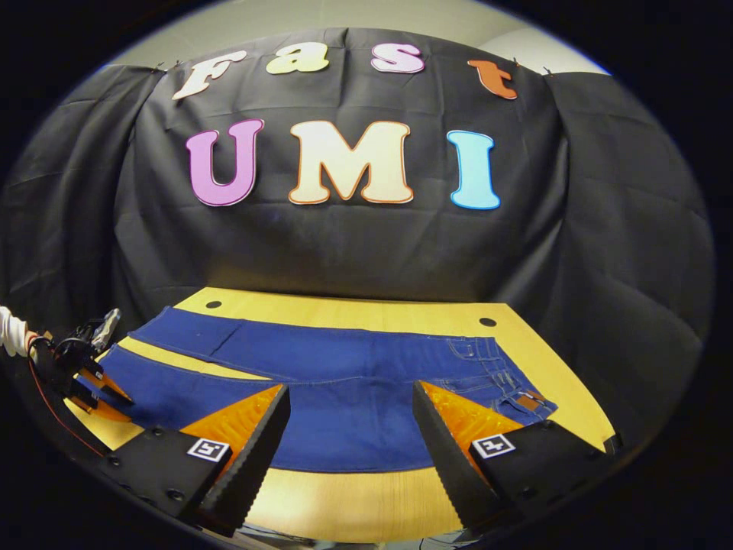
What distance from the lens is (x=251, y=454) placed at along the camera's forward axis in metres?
0.06

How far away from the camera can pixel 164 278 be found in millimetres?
736

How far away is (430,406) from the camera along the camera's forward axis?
111 millimetres

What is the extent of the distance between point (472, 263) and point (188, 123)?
1181 millimetres

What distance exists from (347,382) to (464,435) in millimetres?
334

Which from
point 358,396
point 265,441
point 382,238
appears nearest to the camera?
point 265,441

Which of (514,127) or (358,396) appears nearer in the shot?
(358,396)

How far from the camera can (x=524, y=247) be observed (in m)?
0.72

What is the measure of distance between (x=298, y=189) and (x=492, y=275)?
0.69m

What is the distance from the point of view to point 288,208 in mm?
690

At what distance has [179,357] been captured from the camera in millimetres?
377

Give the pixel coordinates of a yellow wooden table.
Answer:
(352, 496)

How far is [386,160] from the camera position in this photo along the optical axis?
64.5cm

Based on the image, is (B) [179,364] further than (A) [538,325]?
No

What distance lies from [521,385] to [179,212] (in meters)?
1.14

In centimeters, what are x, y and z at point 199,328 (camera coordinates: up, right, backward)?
(-15.0, -41.8, -50.0)

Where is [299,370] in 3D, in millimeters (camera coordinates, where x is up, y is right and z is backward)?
(-197, -120, -402)

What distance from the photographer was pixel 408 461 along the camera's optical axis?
0.22 meters
